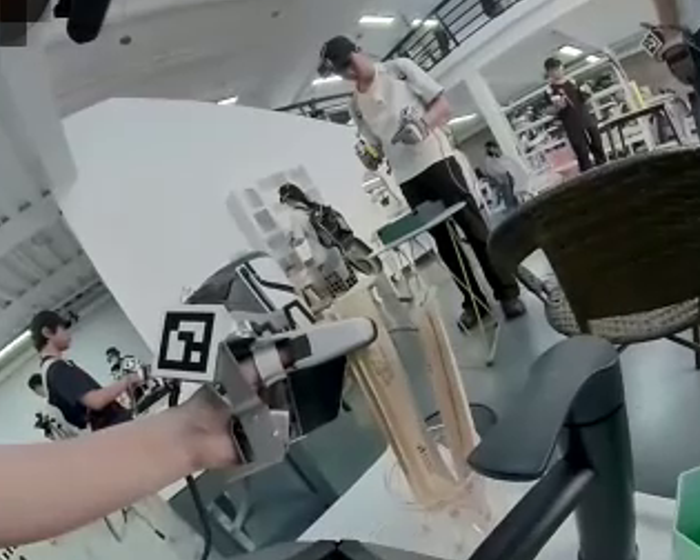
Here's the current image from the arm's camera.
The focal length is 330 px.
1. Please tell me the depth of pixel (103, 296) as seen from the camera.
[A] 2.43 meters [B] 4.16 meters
[B]
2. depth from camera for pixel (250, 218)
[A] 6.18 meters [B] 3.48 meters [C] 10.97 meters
[B]
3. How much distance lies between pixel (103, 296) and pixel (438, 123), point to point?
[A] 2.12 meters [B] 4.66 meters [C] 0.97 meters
[B]
